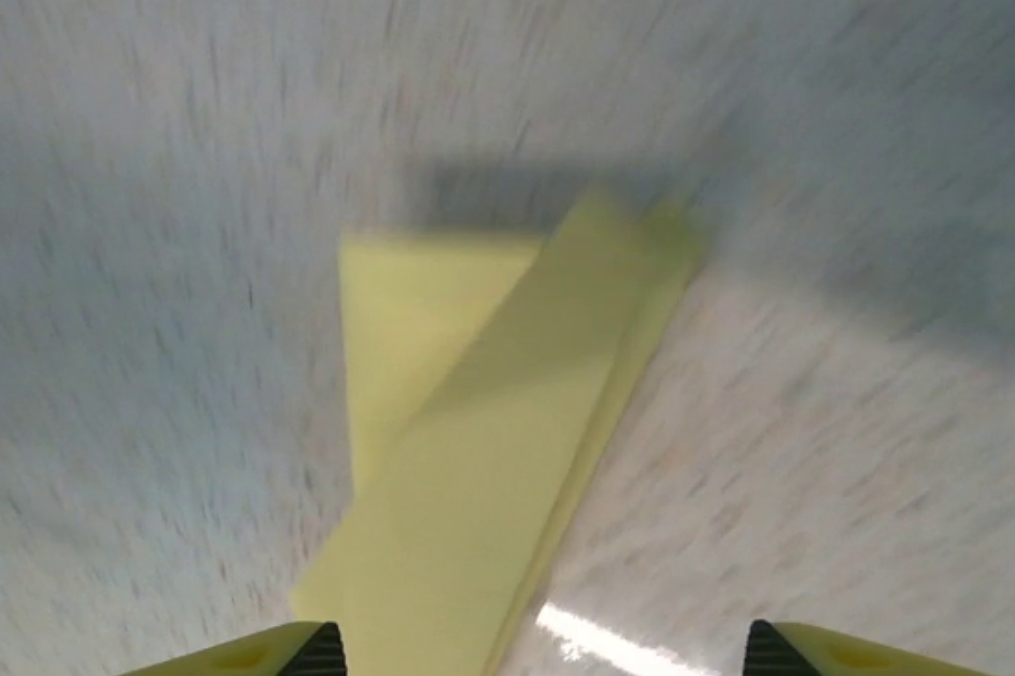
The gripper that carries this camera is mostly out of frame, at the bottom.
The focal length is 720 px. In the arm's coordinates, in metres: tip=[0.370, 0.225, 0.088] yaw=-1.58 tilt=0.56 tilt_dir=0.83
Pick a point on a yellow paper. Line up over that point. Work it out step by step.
Yellow paper: pixel (427, 575)
Where the gripper would land: (687, 512)
Error right in the image ≈ -0.065 m
Error up in the image ≈ -0.022 m
Image right, in the arm's axes = (cos(yaw), sin(yaw)) = (cos(-1.58), sin(-1.58)) = (-0.009, -1.000)
Image up, in the arm's axes = (-sin(yaw), cos(yaw)) = (1.000, -0.009)
Move = error right · image right + error up · image up = -0.065 · (-0.009, -1.000) + (-0.022) · (1.000, -0.009) = (-0.021, 0.065) m
Goal = tip + move = (0.370, 0.225) + (-0.021, 0.065) = (0.349, 0.290) m
Distance to move = √((-0.021)² + 0.065²) = 0.068 m
Lined up before the move (within 0.02 m)? 0.068 ≥ 0.02, so no
